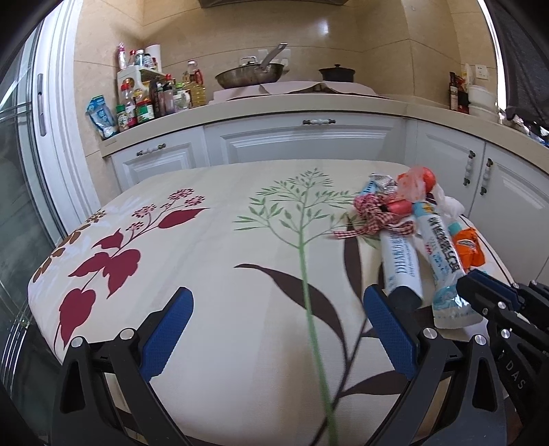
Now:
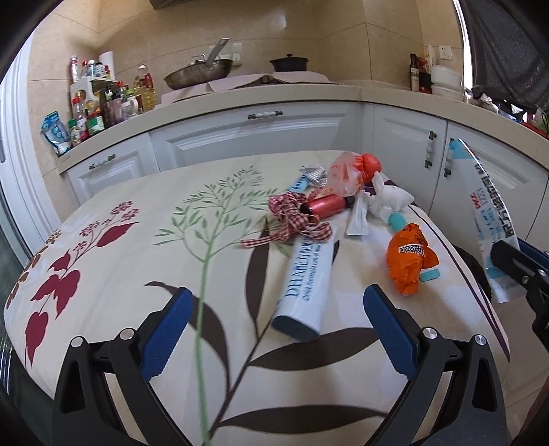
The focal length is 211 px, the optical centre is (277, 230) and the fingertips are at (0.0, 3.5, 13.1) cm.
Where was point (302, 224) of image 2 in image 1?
[388, 221]
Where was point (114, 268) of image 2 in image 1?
[189, 250]
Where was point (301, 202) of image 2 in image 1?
[380, 204]
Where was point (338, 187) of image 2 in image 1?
[408, 194]
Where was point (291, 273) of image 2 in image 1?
[393, 257]
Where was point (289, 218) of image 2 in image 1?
[376, 215]
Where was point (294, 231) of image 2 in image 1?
[382, 226]
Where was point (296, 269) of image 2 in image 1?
[395, 255]
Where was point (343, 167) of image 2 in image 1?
[414, 177]
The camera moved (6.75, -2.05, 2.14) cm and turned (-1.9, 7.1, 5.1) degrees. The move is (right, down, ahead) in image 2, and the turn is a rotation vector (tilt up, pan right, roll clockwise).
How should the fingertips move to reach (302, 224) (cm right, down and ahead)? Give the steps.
Same point in image 1: (388, 221)
Lens distortion: too large to triangulate
Depth by eye ~ 19.2 cm
Right of the camera = (x - centre x) * depth / focal length = (302 - 277) * 19.2 / 211 = 2.3 cm
Down from the camera = (y - centre y) * depth / focal length = (224 - 230) * 19.2 / 211 = -0.5 cm
From the fingertips = (right, down, depth) - fingertips = (2.3, -0.5, 19.2) - (0.0, 3.5, 13.1) = (2.3, -4.0, 6.1) cm
Between the fingers? no
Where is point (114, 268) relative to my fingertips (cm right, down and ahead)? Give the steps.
Same point in image 1: (189, 250)
Lens distortion: too large to triangulate
Depth by eye ~ 19.4 cm
Right of the camera ~ -19.5 cm
Down from the camera ~ 4.6 cm
From the fingertips = (right, down, depth) - fingertips = (-19.5, 4.6, 19.4) - (0.0, 3.5, 13.1) = (-19.5, 1.1, 6.3) cm
Between the fingers? no
